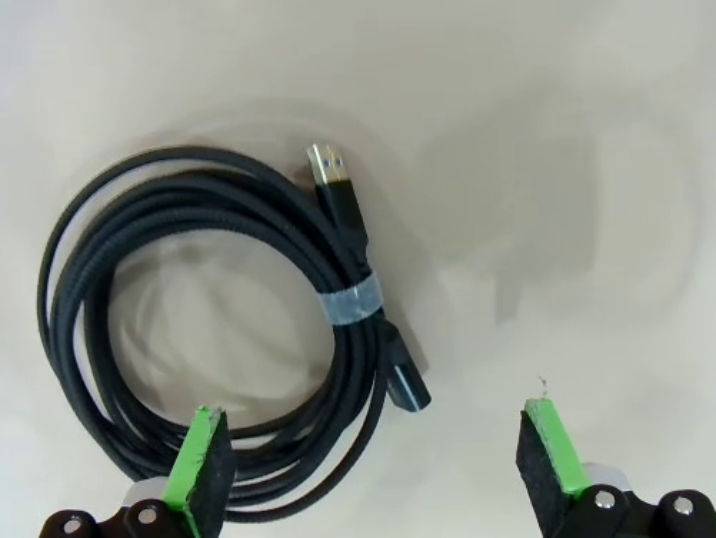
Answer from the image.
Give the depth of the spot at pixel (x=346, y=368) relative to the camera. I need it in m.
0.167 m.
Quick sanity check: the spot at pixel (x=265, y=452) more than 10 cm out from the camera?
Yes.
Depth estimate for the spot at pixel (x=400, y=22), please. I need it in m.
0.156 m.
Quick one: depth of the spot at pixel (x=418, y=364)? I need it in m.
0.189 m.
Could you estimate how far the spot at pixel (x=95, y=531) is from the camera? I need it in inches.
3.5 in.
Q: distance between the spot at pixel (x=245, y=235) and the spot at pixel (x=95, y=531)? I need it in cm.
9.8 cm.
